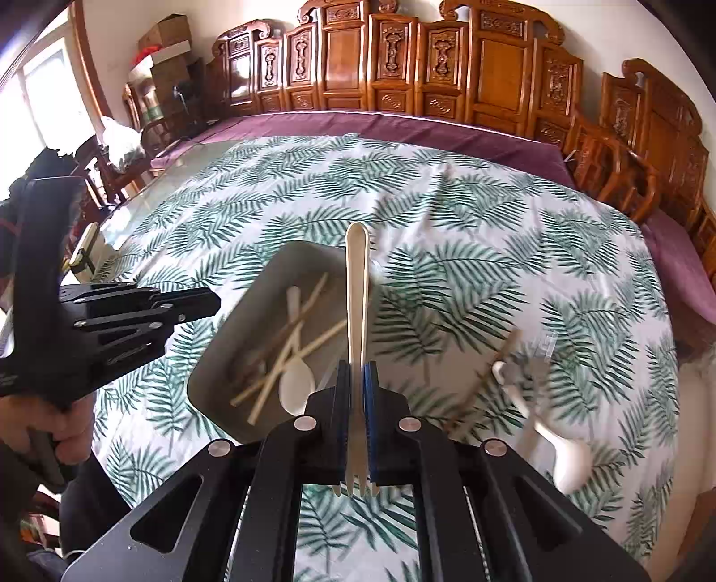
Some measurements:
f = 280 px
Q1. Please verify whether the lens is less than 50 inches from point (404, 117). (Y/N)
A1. Y

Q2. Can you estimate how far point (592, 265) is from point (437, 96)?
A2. Estimated: 38.8 inches.

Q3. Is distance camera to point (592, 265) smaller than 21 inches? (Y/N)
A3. Y

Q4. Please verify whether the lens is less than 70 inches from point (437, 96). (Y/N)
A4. Y

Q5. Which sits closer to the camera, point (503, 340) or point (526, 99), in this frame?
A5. Point (503, 340) is in front.

